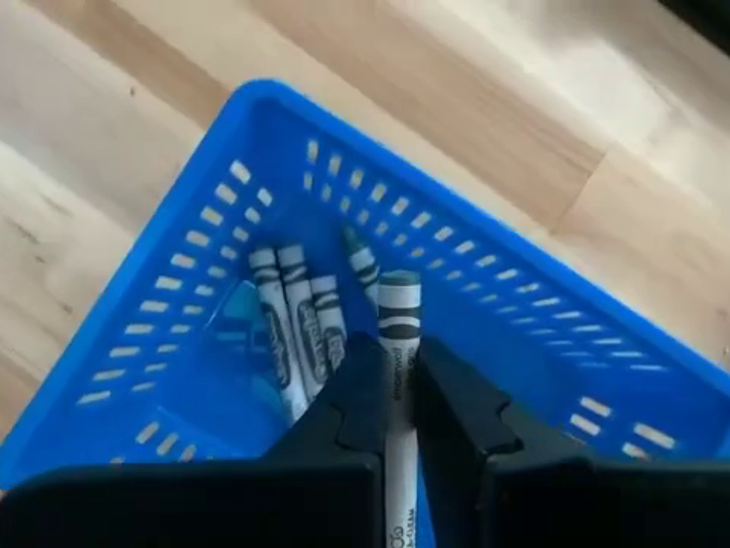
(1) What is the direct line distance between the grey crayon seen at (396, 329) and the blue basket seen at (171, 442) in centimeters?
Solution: Just about 10.4 centimetres.
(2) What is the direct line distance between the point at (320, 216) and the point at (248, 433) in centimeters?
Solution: Just about 7.8 centimetres.
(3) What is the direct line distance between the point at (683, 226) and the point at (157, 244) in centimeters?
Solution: Just about 18.5 centimetres.
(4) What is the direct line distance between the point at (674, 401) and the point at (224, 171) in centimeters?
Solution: Just about 13.8 centimetres.
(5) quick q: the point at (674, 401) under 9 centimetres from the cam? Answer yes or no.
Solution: no
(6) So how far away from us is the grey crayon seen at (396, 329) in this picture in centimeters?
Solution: Maybe 9.7 centimetres.
